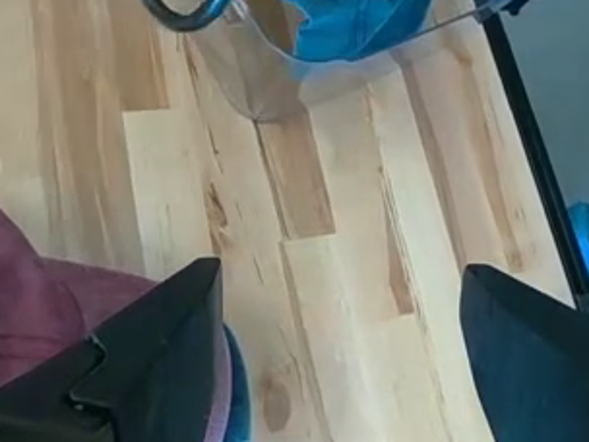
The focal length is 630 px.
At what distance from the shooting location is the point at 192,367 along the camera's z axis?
0.270ft

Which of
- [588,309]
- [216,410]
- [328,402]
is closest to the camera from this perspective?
[216,410]

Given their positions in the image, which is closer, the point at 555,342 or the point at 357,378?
the point at 555,342

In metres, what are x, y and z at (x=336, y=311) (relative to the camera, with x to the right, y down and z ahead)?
(0.028, 0.060, 0.422)

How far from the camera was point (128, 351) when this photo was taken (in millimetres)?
71

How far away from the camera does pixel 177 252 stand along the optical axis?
39.9 cm

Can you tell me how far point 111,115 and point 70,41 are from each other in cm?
5.9

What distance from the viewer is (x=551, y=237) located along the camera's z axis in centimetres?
49.6

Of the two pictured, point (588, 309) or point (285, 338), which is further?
point (588, 309)

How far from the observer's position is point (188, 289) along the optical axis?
0.299ft

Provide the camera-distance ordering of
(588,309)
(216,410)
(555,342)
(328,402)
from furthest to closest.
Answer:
1. (588,309)
2. (328,402)
3. (216,410)
4. (555,342)

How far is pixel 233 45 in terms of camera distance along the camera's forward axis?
45.4cm

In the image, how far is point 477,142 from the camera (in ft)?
1.641

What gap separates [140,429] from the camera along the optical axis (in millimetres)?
64

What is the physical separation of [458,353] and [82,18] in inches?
13.67

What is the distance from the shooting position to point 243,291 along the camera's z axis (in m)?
0.406

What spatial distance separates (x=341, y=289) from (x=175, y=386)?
1.169 ft

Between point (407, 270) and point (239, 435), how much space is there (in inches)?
6.91

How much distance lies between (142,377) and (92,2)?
41.6 cm

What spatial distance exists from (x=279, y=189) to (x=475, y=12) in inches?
9.81

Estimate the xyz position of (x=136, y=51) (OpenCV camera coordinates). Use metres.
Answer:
(-0.109, -0.117, 0.427)

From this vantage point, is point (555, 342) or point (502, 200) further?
point (502, 200)

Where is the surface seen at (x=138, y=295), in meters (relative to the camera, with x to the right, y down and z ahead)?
(-0.086, 0.041, 0.351)
